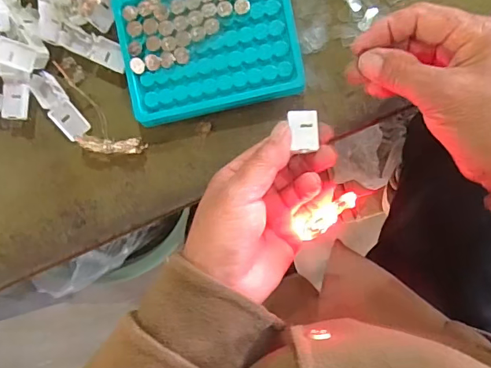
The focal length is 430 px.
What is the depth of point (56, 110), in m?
0.330
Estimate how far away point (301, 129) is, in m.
0.278
